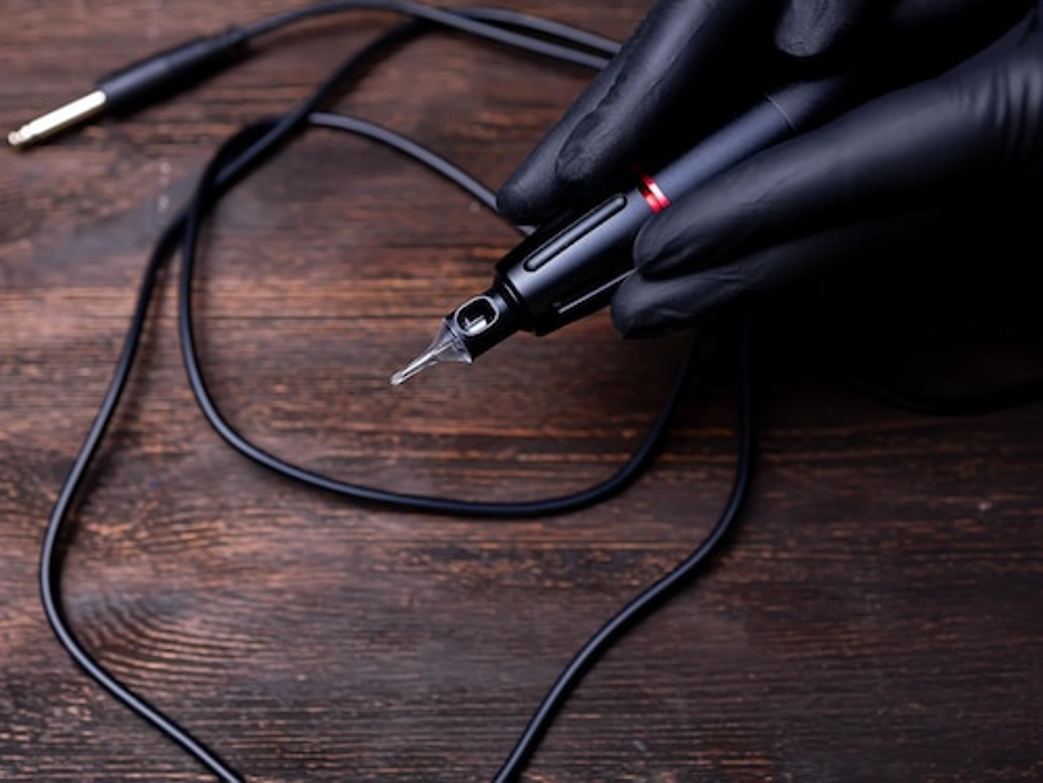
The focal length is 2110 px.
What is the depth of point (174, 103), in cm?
55.8
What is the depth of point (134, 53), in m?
0.57
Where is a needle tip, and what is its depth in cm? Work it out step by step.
Pixel: (437, 353)
Edges: (391, 383), (459, 339)
Apparent size = √((459 - 391)² + (383 - 339)²) = 81 px
Actual size ≈ 1.8 cm
Distance from the camera = focal length × actual size / apparent size = 2110 × 1.8 / 81 = 46.9 cm
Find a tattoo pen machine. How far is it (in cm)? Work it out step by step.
Pixel: (608, 236)
Edges: (395, 383), (837, 78)
Apparent size = √((837 - 395)² + (383 - 78)²) = 537 px
Actual size ≈ 11.7 cm
Distance from the camera = focal length × actual size / apparent size = 2110 × 11.7 / 537 = 46.0 cm
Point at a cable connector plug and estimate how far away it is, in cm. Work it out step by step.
Pixel: (138, 84)
Edges: (9, 143), (247, 36)
Apparent size = √((247 - 9)² + (143 - 36)²) = 261 px
Actual size ≈ 6.8 cm
Distance from the camera = focal length × actual size / apparent size = 2110 × 6.8 / 261 = 55.0 cm
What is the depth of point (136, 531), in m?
0.51
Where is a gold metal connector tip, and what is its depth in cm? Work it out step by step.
Pixel: (59, 120)
Edges: (9, 143), (105, 99)
Apparent size = √((105 - 9)² + (143 - 99)²) = 106 px
Actual size ≈ 2.7 cm
Distance from the camera = focal length × actual size / apparent size = 2110 × 2.7 / 106 = 53.7 cm
